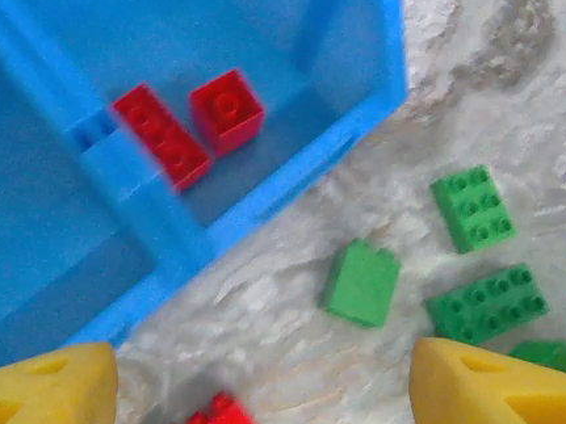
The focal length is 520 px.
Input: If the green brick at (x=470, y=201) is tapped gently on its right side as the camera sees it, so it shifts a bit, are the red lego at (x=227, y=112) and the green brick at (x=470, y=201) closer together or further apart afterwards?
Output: closer together
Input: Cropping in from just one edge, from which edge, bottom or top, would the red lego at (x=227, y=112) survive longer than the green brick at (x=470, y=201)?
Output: bottom
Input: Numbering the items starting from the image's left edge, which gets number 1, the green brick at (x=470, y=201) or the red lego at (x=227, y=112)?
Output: the red lego
